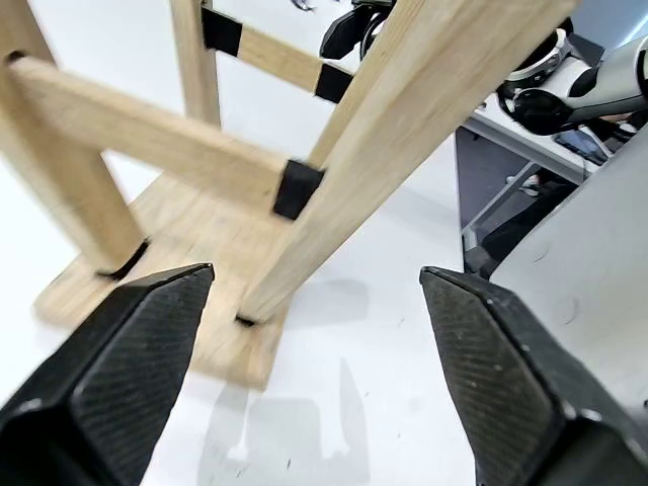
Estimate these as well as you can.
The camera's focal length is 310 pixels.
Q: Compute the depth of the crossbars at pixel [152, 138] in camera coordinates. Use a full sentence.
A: The z-distance from the camera to the crossbars at pixel [152, 138] is 114 millimeters.
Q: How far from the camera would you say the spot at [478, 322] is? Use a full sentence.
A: Judging by eye, the spot at [478, 322] is 67 millimeters from the camera.
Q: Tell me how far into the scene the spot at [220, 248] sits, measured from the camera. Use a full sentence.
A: From the viewpoint of this photo, the spot at [220, 248] is 254 millimeters away.
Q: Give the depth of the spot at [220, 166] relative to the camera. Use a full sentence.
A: The estimated depth of the spot at [220, 166] from the camera is 117 millimeters.
